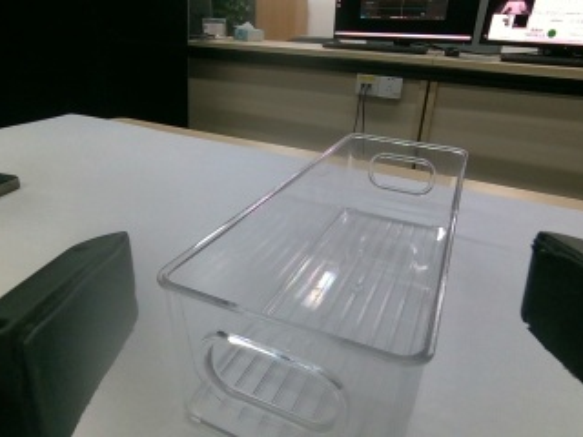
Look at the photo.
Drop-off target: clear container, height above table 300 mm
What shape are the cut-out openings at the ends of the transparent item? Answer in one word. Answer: Oval
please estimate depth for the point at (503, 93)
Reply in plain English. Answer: I'd estimate 135.3 cm.
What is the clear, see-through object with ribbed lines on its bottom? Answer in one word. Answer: Bin
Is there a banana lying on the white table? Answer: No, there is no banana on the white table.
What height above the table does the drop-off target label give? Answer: 300 mm
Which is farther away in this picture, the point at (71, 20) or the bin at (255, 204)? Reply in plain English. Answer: The point at (71, 20), it's more distant.
